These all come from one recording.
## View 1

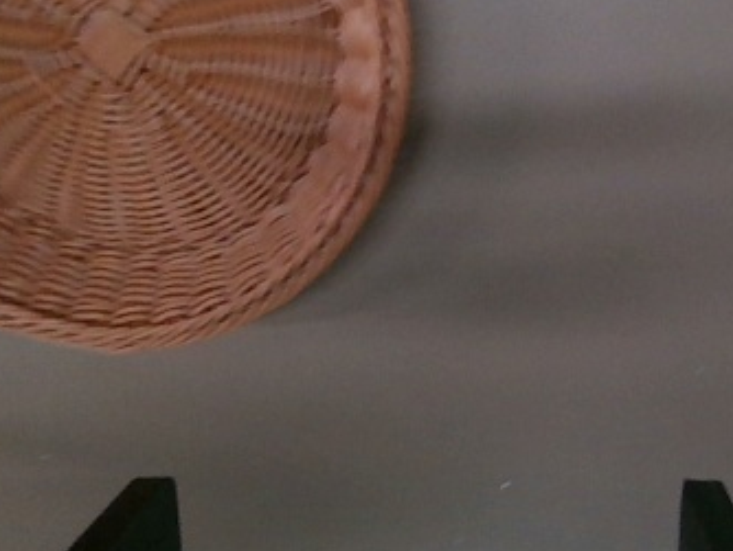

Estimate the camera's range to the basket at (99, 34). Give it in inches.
roughly 16.9 inches
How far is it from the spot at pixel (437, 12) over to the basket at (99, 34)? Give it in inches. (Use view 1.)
roughly 6.5 inches
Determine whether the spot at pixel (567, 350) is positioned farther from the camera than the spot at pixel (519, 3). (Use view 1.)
yes
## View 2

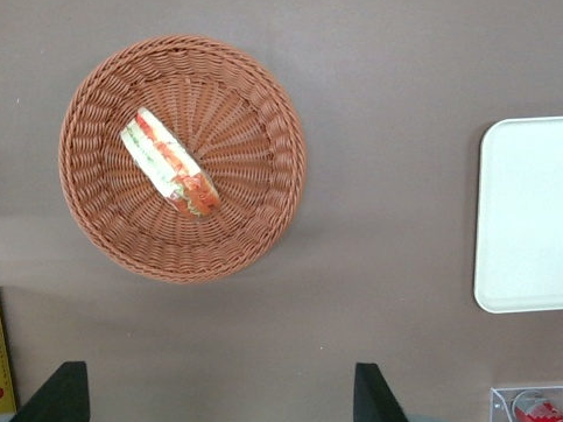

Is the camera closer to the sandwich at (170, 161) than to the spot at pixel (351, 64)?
yes
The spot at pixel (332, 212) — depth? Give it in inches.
roughly 24.0 inches
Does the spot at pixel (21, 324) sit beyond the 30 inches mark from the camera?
no
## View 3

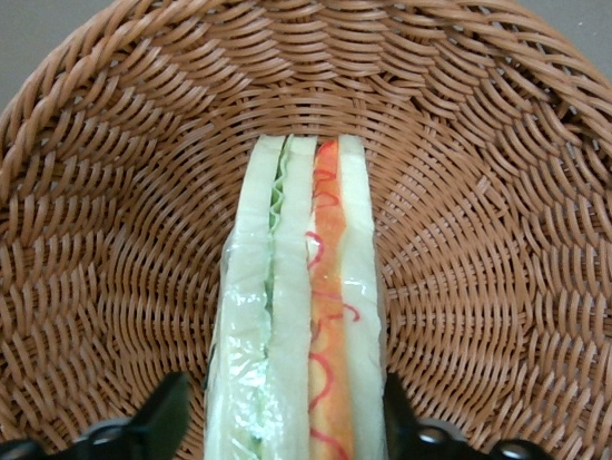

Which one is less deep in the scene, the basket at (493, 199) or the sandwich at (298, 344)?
the sandwich
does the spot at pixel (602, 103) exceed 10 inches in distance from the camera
no
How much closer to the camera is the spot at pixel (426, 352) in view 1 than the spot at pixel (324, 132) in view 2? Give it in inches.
4.4 inches
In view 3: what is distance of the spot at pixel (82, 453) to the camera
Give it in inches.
roughly 4.1 inches
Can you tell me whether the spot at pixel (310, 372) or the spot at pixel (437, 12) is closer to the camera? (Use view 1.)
the spot at pixel (437, 12)
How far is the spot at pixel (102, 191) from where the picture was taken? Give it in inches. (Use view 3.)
roughly 8.0 inches
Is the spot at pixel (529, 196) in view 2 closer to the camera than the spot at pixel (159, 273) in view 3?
no
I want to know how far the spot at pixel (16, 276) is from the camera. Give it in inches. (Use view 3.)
roughly 7.3 inches
